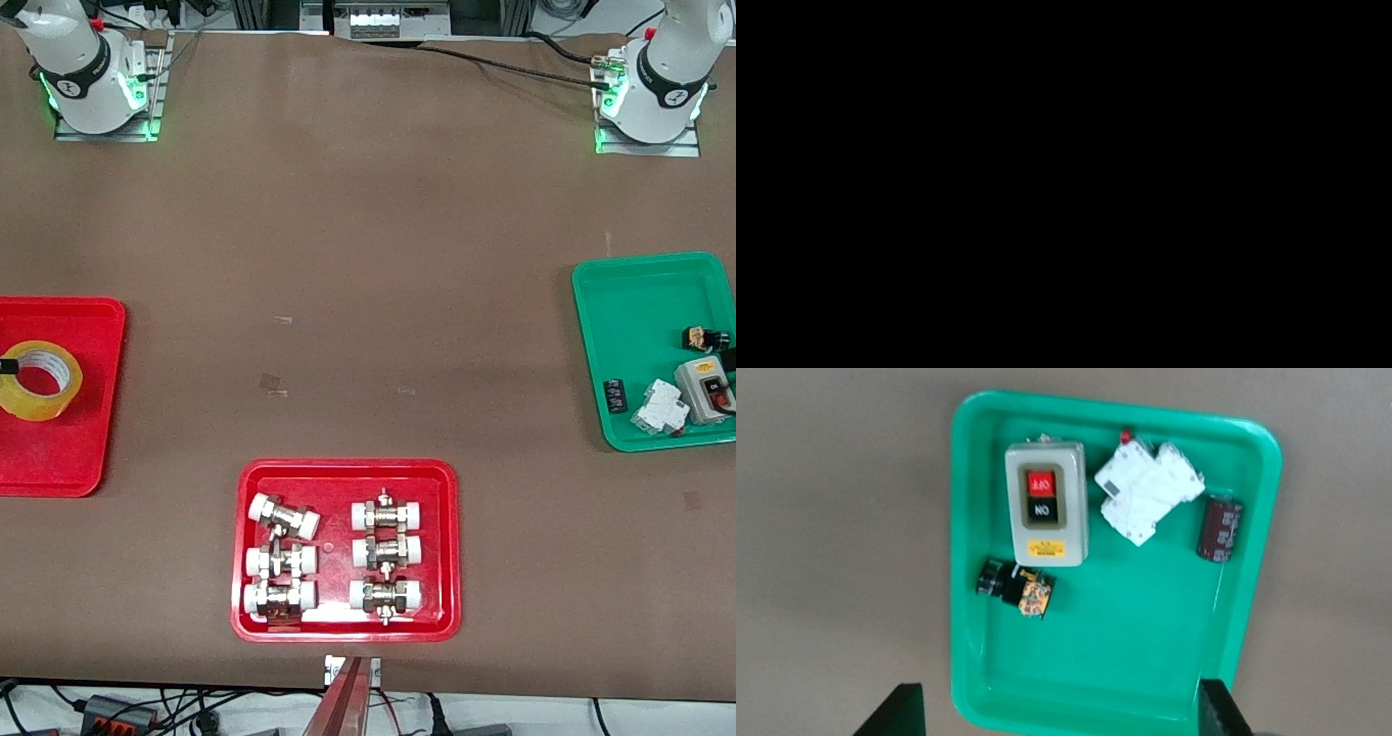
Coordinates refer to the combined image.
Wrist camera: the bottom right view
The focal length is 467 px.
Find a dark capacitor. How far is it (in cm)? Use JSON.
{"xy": [1220, 530], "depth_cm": 37.6}
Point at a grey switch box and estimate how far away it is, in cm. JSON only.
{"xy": [1046, 505], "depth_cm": 35.9}
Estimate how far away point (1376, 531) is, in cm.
38.8
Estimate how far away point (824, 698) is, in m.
0.52
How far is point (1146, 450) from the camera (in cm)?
36.5
